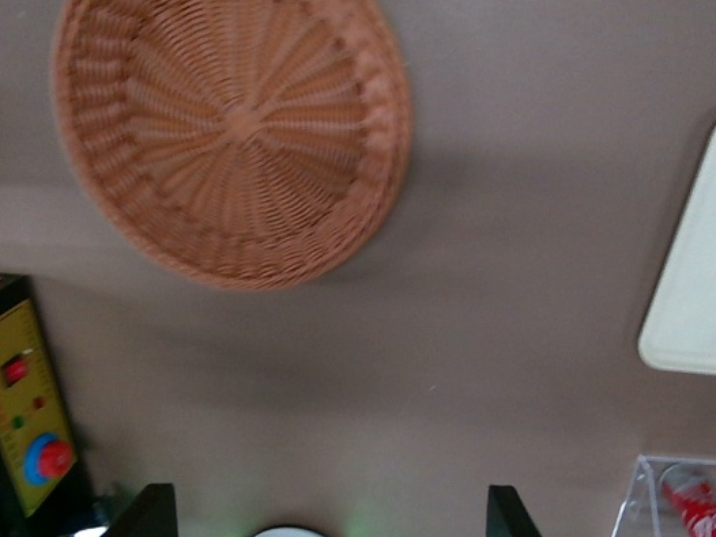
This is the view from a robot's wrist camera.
[INFO] gripper tip distance to the reddish-brown wicker basket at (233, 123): 40 centimetres
